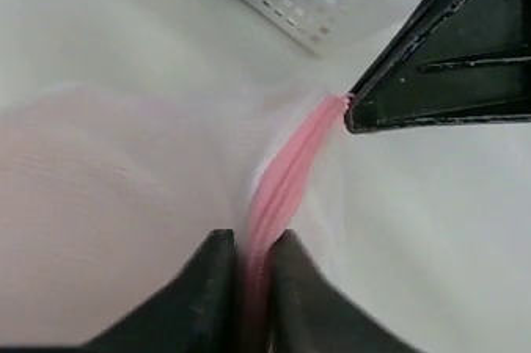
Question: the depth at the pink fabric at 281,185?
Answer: 15.6 centimeters

